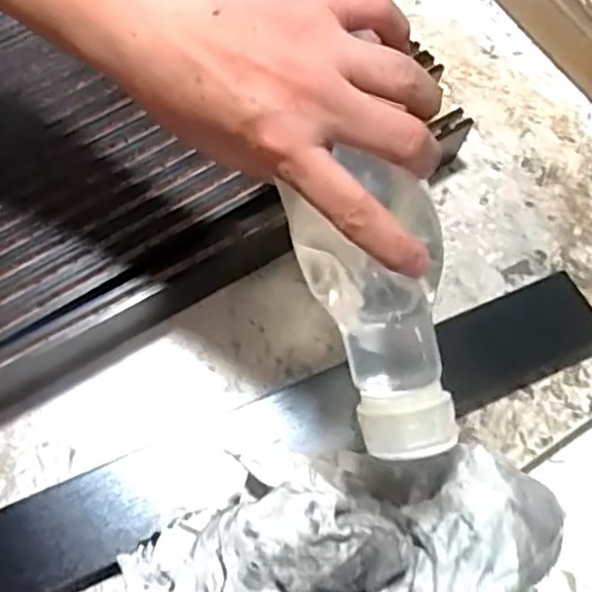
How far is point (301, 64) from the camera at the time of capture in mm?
251

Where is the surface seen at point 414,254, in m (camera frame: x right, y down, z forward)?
(0.046, -0.018, 0.273)

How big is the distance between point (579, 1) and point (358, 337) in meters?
0.364

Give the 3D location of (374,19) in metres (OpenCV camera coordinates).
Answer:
(0.032, -0.112, 0.263)

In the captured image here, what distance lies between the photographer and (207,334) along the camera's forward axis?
1.494ft

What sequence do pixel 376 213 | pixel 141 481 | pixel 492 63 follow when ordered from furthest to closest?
pixel 492 63
pixel 141 481
pixel 376 213

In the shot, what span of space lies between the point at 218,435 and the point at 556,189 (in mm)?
307

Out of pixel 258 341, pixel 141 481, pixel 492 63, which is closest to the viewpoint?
pixel 141 481

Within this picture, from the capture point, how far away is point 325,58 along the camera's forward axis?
25.3 centimetres

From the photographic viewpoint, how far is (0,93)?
18.17 inches

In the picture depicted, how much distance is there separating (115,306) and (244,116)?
190 millimetres

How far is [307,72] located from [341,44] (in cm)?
1.9

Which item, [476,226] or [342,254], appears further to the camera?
[476,226]

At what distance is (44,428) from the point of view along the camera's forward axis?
0.418 meters

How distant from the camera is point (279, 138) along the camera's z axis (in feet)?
0.833

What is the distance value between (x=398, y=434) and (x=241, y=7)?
0.622 feet

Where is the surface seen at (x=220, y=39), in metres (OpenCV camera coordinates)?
(-0.030, -0.102, 0.255)

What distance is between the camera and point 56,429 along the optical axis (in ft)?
1.373

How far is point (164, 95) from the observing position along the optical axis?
0.264 meters

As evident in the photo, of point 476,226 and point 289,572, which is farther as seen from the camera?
point 476,226

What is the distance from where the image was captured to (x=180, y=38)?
257 millimetres

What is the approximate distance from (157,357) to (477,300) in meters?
0.217

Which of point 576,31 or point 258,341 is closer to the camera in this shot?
point 258,341
